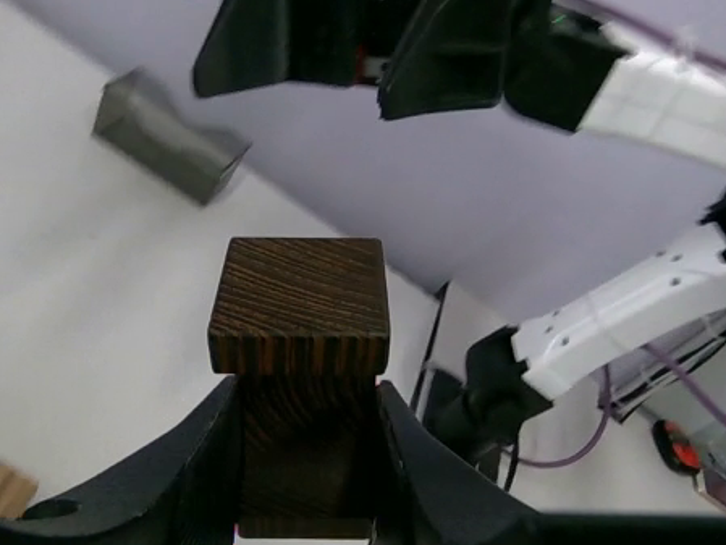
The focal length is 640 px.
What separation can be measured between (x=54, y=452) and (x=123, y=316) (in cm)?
15.2

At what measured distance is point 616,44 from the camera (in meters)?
0.39

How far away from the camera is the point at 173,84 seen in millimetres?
853

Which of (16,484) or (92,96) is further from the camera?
(92,96)

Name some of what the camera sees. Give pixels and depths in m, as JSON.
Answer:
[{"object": "dark brown block", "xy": [299, 311], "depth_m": 0.107}]

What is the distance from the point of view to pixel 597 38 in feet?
1.26

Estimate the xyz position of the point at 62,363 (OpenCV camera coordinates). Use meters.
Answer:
(-0.247, 0.074, 0.503)

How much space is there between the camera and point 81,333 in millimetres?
531

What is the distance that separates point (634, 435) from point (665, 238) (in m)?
0.30

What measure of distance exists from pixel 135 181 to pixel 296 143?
234 millimetres

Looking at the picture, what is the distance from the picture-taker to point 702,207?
2.550 feet

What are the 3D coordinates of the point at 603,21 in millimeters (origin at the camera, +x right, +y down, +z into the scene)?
(150, -156, 411)

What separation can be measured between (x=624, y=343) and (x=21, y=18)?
80.4 centimetres

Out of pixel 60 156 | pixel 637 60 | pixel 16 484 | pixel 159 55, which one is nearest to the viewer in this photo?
pixel 16 484

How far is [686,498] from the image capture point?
0.87 metres

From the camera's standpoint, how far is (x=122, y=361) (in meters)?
0.53

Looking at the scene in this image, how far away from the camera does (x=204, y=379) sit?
22.40 inches

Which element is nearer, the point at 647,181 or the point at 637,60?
the point at 637,60
